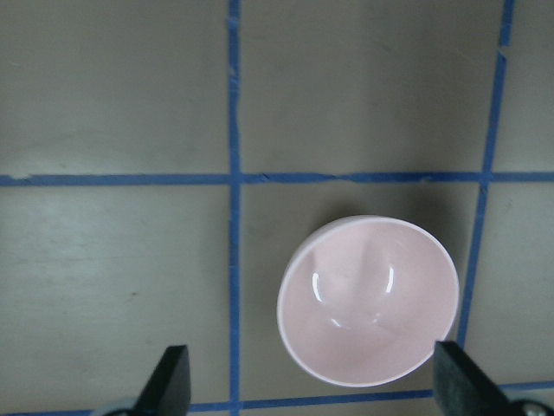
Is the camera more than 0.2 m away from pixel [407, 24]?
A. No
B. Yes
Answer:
B.
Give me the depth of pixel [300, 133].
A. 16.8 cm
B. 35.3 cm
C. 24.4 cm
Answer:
B.
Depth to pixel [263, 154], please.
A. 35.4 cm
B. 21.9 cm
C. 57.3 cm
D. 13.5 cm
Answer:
A.
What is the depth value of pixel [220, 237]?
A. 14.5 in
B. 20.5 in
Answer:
A.
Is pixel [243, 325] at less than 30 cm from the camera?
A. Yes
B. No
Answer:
B.
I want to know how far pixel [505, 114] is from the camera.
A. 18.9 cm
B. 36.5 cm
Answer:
B.
